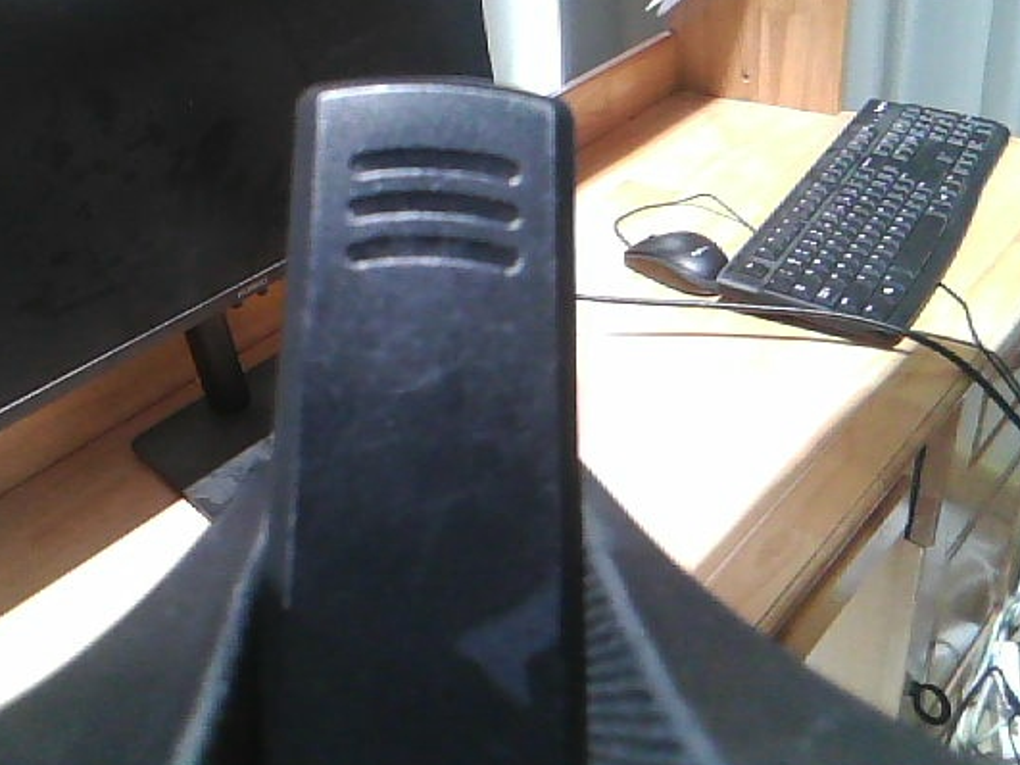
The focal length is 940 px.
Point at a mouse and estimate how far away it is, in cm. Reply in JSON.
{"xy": [679, 260], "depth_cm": 85.3}
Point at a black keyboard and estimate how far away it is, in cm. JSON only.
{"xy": [874, 212], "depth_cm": 87.4}
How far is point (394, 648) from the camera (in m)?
0.074
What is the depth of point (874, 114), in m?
1.020
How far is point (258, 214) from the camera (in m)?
0.656
